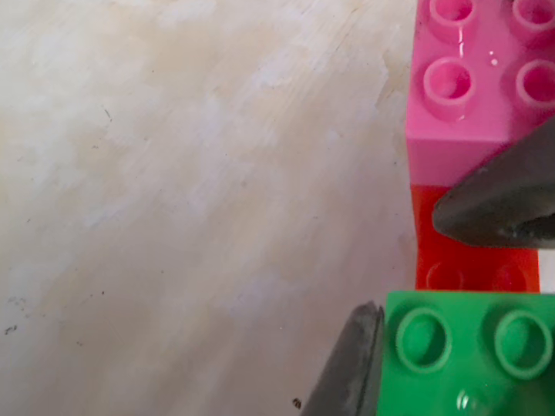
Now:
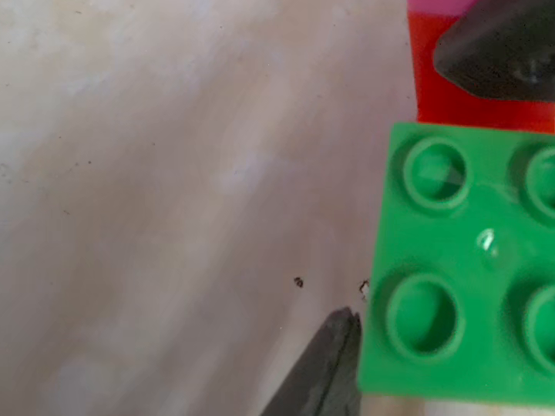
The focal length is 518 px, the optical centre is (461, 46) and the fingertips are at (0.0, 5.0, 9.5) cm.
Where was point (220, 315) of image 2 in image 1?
out of view
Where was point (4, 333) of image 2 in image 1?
out of view
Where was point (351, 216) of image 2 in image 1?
[345, 333]
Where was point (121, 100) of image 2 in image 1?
[133, 230]
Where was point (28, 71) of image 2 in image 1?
[48, 205]
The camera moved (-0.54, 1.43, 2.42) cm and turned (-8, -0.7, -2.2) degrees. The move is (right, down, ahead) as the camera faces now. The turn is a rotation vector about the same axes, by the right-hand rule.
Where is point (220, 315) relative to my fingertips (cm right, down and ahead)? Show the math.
Same point in image 1: out of view, so can't triangulate
Depth ≈ 14.6 cm
Right of the camera ≈ -6.8 cm
Down from the camera ≈ 7.1 cm
From the fingertips = (right, down, depth) − fingertips = (-6.8, 7.1, 14.6) − (0.0, 5.0, 9.5) = (-6.8, 2.1, 5.1) cm
Between the fingers? no
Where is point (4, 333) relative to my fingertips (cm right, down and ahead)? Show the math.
Same point in image 1: out of view, so can't triangulate
Depth ≈ 14.2 cm
Right of the camera ≈ -12.6 cm
Down from the camera ≈ 7.4 cm
From the fingertips = (right, down, depth) − fingertips = (-12.6, 7.4, 14.2) − (0.0, 5.0, 9.5) = (-12.6, 2.4, 4.7) cm
Between the fingers? no
